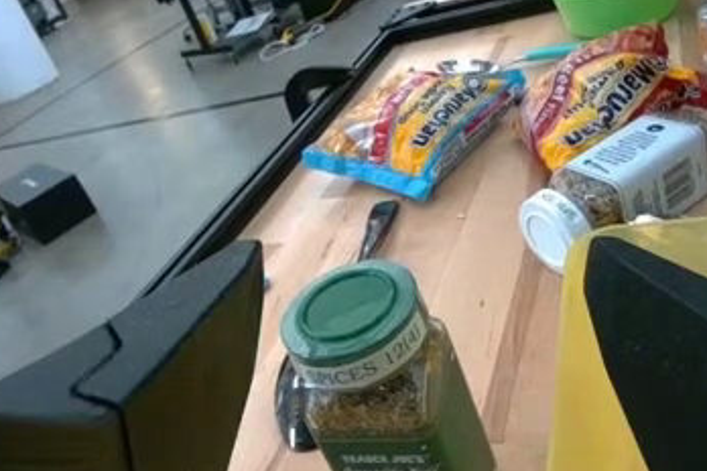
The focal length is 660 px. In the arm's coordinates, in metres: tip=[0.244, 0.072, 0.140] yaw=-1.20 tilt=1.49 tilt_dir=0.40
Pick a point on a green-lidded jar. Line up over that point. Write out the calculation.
Green-lidded jar: pixel (393, 419)
Where the gripper would land: below the picture
Error right in the picture ≈ -0.035 m
Error up in the picture ≈ 0.056 m
Picture right, in the arm's axes = (cos(yaw), sin(yaw)) = (cos(-1.20), sin(-1.20)) = (0.362, -0.932)
Picture up, in the arm's axes = (-sin(yaw), cos(yaw)) = (0.932, 0.362)
Move = error right · picture right + error up · picture up = -0.035 · (0.362, -0.932) + 0.056 · (0.932, 0.362) = (0.040, 0.053) m
New position = tip + move = (0.244, 0.072) + (0.040, 0.053) = (0.284, 0.125) m
Distance to move = √(0.040² + 0.053²) = 0.066 m
Already lined up (within 0.02 m)? 0.066 ≥ 0.02, so no
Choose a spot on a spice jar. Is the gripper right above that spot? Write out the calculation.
Spice jar: pixel (647, 173)
Where the gripper would land: below the picture
Error right in the picture ≈ 0.092 m
Error up in the picture ≈ 0.200 m
Picture right, in the arm's axes = (cos(yaw), sin(yaw)) = (cos(-1.20), sin(-1.20)) = (0.362, -0.932)
Picture up, in the arm's axes = (-sin(yaw), cos(yaw)) = (0.932, 0.362)
Move = error right · picture right + error up · picture up = 0.092 · (0.362, -0.932) + 0.200 · (0.932, 0.362) = (0.220, -0.013) m
New position = tip + move = (0.244, 0.072) + (0.220, -0.013) = (0.464, 0.059) m
Distance to move = √(0.220² + (-0.013)²) = 0.220 m
Lined up (within 0.02 m)? 0.220 ≥ 0.02, so no
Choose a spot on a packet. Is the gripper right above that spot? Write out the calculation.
Packet: pixel (415, 124)
Where the gripper would land: below the picture
Error right in the picture ≈ -0.018 m
Error up in the picture ≈ 0.340 m
Picture right, in the arm's axes = (cos(yaw), sin(yaw)) = (cos(-1.20), sin(-1.20)) = (0.362, -0.932)
Picture up, in the arm's axes = (-sin(yaw), cos(yaw)) = (0.932, 0.362)
Move = error right · picture right + error up · picture up = -0.018 · (0.362, -0.932) + 0.340 · (0.932, 0.362) = (0.310, 0.140) m
New position = tip + move = (0.244, 0.072) + (0.310, 0.140) = (0.554, 0.212) m
Distance to move = √(0.310² + 0.140²) = 0.340 m
Lined up (within 0.02 m)? 0.340 ≥ 0.02, so no
